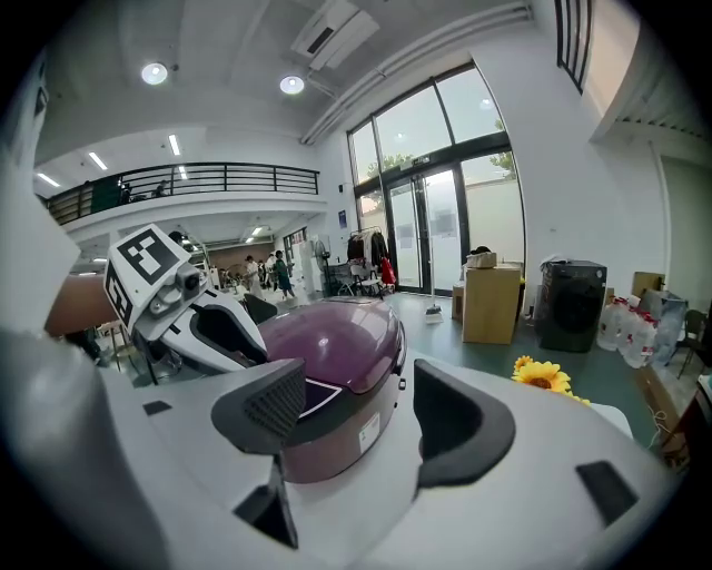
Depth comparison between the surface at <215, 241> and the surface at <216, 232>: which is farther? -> The surface at <215, 241> is deeper.
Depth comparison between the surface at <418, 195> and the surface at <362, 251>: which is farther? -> The surface at <362, 251> is deeper.
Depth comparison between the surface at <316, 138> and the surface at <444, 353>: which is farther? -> The surface at <316, 138> is deeper.
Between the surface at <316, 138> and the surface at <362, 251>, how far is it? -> Roughly 12.7 ft in a straight line.
